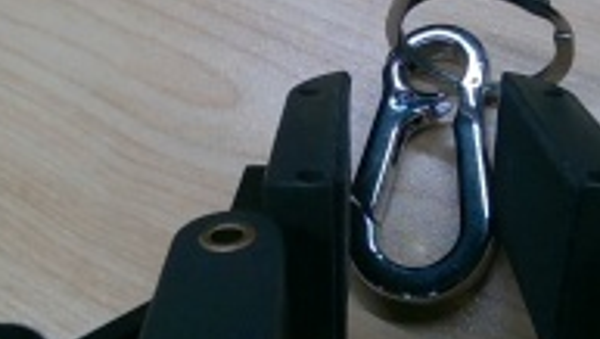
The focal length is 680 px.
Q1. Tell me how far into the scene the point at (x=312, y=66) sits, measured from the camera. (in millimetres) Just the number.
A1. 128

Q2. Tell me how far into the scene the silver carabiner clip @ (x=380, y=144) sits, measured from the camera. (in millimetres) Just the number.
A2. 96

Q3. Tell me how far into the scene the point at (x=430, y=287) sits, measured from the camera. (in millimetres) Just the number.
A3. 96

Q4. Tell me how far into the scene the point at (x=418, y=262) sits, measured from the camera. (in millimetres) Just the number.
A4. 92

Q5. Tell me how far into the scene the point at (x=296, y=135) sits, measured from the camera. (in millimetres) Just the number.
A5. 83

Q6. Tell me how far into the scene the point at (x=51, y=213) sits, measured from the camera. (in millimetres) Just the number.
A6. 126

